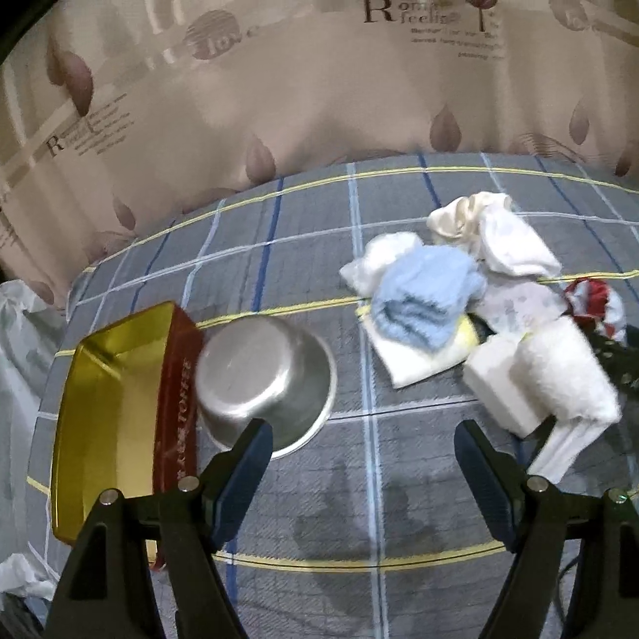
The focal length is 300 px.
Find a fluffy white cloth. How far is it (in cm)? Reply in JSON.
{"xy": [363, 274], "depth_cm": 25.3}
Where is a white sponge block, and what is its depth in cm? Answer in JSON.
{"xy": [489, 371], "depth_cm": 18.9}
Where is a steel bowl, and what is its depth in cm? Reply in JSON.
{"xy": [268, 369], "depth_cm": 19.7}
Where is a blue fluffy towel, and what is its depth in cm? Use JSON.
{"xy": [421, 298], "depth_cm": 18.1}
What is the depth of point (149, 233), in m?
0.418
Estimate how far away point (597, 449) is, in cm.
16.5
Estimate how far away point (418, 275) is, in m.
0.194
